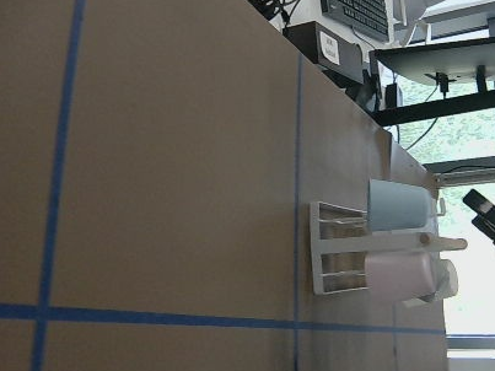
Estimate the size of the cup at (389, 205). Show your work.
Physical span ~ 8.9 cm
Opposite edges: (367, 205), (431, 205)
Span in the image = 431 - 367 = 64 px
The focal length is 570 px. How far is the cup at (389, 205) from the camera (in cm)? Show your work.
Depth = focal length * physical span / span in the image = 570 * 8.9 / 64 = 79.3 cm
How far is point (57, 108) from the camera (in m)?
0.452
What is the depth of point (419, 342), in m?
1.211
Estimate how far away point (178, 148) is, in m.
0.583
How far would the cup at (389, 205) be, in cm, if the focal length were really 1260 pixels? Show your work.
Depth = focal length * physical span / span in the image = 1260 * 8.9 / 64 = 175.2 cm
